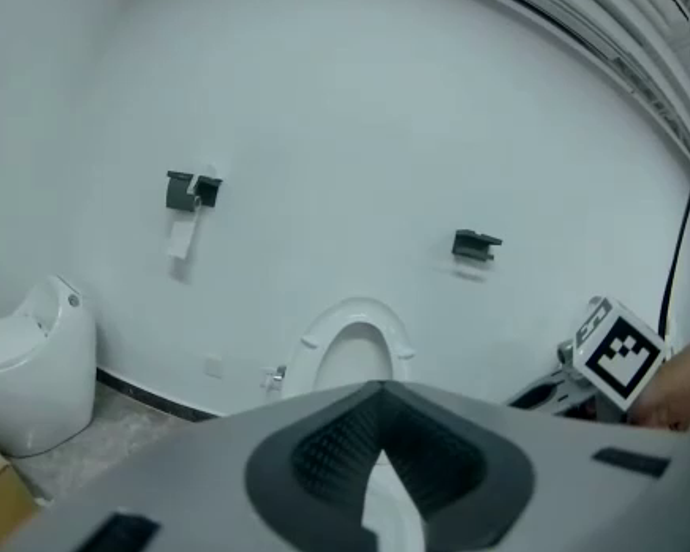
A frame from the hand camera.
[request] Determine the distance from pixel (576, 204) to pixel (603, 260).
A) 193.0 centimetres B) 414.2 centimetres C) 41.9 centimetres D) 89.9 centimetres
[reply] C) 41.9 centimetres
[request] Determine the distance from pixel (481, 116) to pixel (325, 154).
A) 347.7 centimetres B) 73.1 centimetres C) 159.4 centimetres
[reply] B) 73.1 centimetres
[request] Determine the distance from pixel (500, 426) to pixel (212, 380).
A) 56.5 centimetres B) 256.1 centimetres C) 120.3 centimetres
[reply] C) 120.3 centimetres
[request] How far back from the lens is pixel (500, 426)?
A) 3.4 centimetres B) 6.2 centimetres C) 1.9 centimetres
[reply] B) 6.2 centimetres
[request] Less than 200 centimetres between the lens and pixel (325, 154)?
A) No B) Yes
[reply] B) Yes
